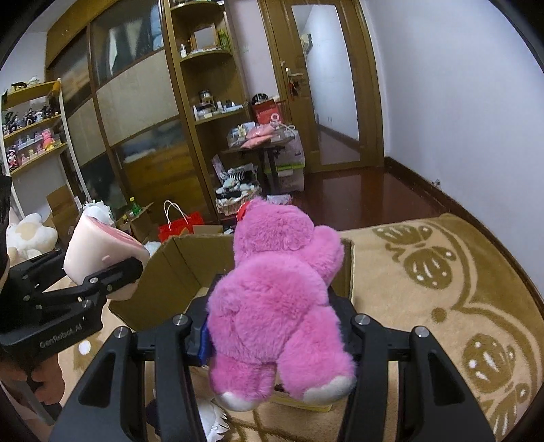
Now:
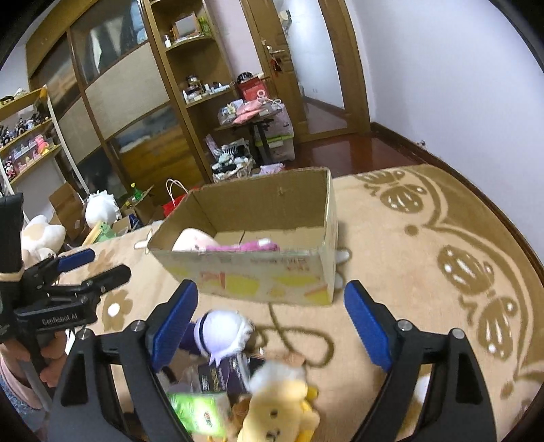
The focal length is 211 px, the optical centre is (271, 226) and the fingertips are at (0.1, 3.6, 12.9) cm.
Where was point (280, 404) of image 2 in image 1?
out of view
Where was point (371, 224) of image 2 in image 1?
[392, 304]
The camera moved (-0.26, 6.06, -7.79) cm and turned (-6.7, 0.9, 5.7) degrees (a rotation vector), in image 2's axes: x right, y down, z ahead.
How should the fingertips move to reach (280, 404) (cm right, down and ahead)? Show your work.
In image 1: out of view, so can't triangulate
Depth ≈ 13.2 cm
Right of the camera ≈ 0.8 cm
Down from the camera ≈ 15.4 cm
Offset = (right, down, depth) − fingertips = (0.8, 15.4, 13.2) − (0.1, 3.6, 12.9) = (0.7, 11.8, 0.3) cm
Between the fingers? no
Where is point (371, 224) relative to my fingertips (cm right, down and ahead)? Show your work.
In image 1: (392, 304)
Lens distortion: too large to triangulate
Depth ≈ 31.3 cm
Right of the camera ≈ 16.2 cm
Down from the camera ≈ -0.3 cm
Offset = (right, down, depth) − fingertips = (16.2, -0.3, 31.3) − (0.1, 3.6, 12.9) = (16.1, -3.9, 18.4) cm
Between the fingers? no
